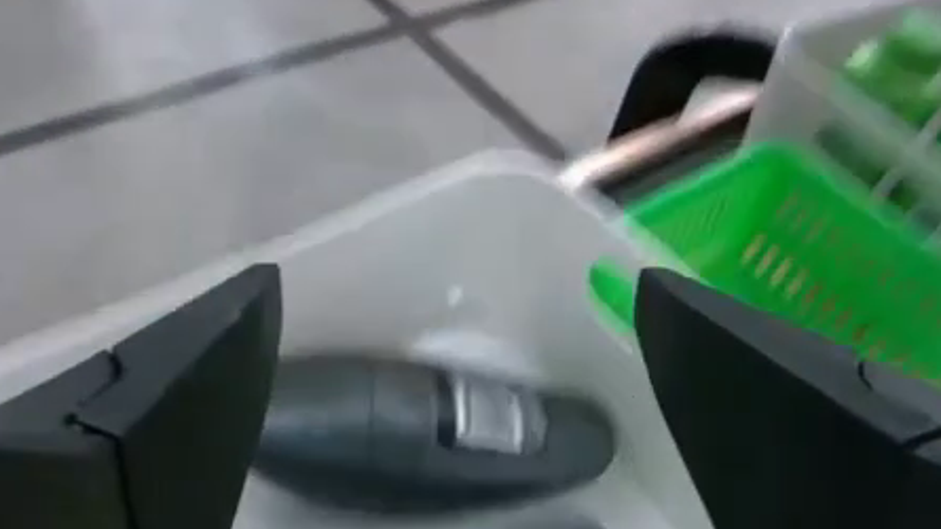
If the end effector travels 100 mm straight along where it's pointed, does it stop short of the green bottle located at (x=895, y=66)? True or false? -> true
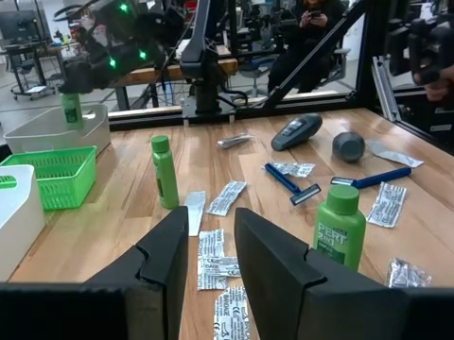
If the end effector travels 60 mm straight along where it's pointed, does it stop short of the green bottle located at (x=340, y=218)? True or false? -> true
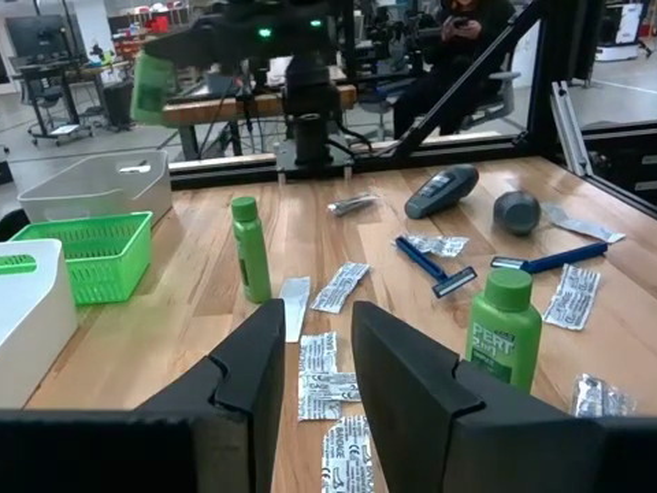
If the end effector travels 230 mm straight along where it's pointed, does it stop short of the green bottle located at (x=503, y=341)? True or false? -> false
